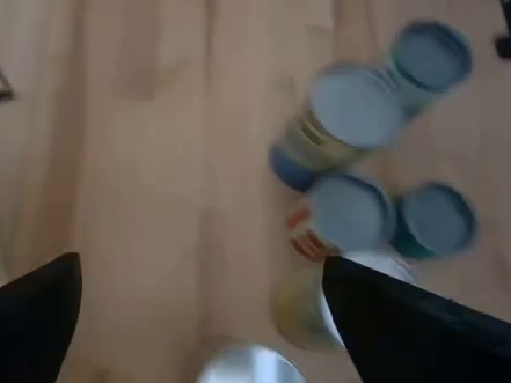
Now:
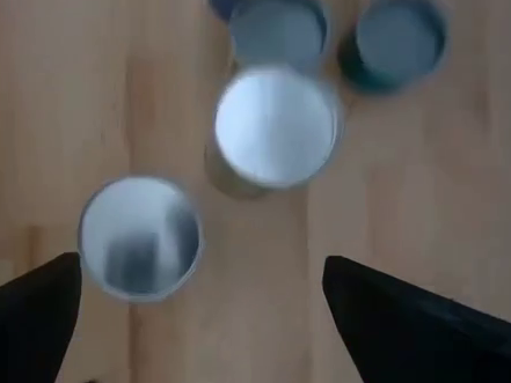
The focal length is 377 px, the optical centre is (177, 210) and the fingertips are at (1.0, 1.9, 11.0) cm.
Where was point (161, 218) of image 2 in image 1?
[273, 382]
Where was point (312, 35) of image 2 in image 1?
[377, 216]
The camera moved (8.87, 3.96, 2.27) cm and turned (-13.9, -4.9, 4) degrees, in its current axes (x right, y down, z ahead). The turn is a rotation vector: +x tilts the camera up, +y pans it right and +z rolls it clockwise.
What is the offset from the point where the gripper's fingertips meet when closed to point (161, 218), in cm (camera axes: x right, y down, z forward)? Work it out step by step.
Same point in image 1: (273, 382)
Lens distortion: small
Without the rotation = (273, 382) rotated by (13.9, 4.9, -4) degrees = (308, 276)
Shift in x = 308 - 161 = 147 px
Pixels from centre = 308 - 177 = 131 px
Depth = (focal length * move right - pixels from centre * move ahead) / shift = (377 * 8.87 - 131 * 2.27) / 147 = (3343.99 - 297.37) / 147 = 3046.62 / 147 = 20.7 cm
Right of the camera = (x - centre x) * depth / focal length = (161 - 177) * 20.7 / 377 = -0.9 cm
Down from the camera = (y - centre y) * depth / focal length = (218 - 210) * 20.7 / 377 = 0.4 cm
From the fingertips = (right, down, depth) - fingertips = (-0.9, 0.4, 20.7) - (1.0, 1.9, 11.0) = (-1.9, -1.5, 9.7) cm
Between the fingers? no
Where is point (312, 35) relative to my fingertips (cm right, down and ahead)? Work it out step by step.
Same point in image 1: (377, 216)
Lens distortion: small
Without the rotation = (377, 216) rotated by (13.9, 4.9, -4) degrees = (424, 104)
Shift in x = 424 - 312 = 112 px
Pixels from centre = 424 - 177 = 247 px
Depth = (focal length * move right - pixels from centre * move ahead) / shift = (377 * 8.87 - 247 * 2.27) / 112 = (3343.99 - 560.69) / 112 = 2783.3 / 112 = 24.9 cm
Right of the camera ~ 9.0 cm
Down from the camera ~ -11.7 cm
From the fingertips = (right, down, depth) - fingertips = (9.0, -11.7, 24.9) - (1.0, 1.9, 11.0) = (8.0, -13.6, 13.9) cm
Between the fingers? no
